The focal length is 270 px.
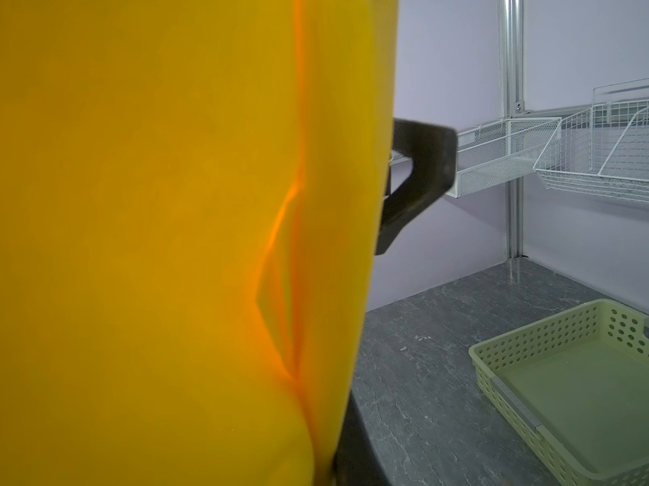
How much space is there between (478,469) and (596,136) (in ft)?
2.14

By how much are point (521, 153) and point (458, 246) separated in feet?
0.95

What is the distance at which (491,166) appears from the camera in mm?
639

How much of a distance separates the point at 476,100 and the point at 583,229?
40.1 centimetres

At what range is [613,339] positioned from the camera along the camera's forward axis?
537 mm

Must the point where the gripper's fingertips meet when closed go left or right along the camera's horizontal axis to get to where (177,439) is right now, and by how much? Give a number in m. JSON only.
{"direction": "left", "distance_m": 0.026}

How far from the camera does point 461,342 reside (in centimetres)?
63.8

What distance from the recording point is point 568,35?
1.943 feet

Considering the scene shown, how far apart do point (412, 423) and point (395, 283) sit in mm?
766

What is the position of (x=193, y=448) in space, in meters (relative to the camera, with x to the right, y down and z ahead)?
(-0.030, 0.045, 0.064)

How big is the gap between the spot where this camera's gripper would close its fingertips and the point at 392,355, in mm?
609

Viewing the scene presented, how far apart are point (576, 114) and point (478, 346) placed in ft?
1.61

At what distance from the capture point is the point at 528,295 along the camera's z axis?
717 millimetres

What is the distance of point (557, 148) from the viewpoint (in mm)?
648

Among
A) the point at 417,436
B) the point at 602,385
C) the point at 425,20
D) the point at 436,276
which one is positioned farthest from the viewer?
the point at 436,276

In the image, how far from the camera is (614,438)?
1.381ft

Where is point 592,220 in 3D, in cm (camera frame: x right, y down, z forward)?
(62.8, -5.2, 66.5)

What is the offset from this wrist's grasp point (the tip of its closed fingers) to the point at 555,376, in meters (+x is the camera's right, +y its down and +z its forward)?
(0.421, 0.178, 0.422)

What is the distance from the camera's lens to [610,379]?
49.0 cm

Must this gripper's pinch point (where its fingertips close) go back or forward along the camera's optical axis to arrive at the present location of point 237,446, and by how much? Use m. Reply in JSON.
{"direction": "back", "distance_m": 0.042}

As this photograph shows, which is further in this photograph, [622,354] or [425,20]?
[425,20]

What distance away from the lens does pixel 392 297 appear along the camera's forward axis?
82.9 cm

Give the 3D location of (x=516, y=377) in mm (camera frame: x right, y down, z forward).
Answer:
(356, 234, 531)

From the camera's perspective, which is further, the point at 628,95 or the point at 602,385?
the point at 628,95

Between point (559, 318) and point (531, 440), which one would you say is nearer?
point (531, 440)

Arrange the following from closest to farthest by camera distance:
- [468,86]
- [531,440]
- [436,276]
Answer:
[531,440] → [468,86] → [436,276]

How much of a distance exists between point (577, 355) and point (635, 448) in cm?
15.7
